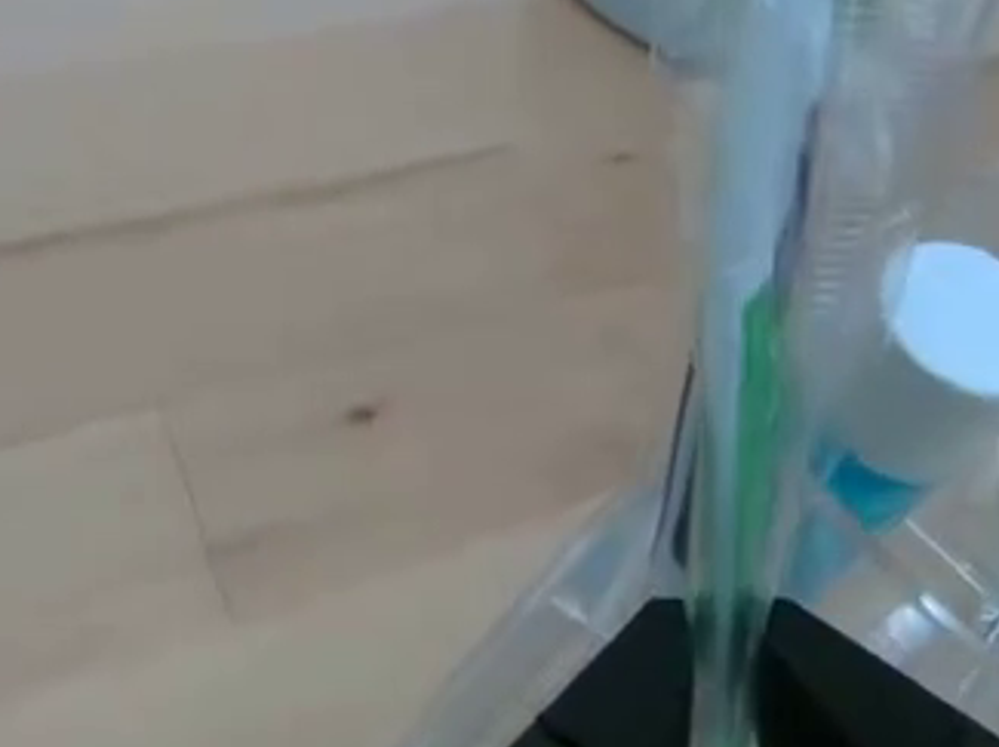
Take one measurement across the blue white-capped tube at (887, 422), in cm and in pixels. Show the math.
Physical span ≈ 1.9 cm
Edge pixels: (835, 401), (976, 460)
Apparent span = √((976 - 835)² + (460 - 401)²) = 153 px
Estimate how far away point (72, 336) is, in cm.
19.3
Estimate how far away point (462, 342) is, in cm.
21.3
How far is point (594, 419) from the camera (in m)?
0.21
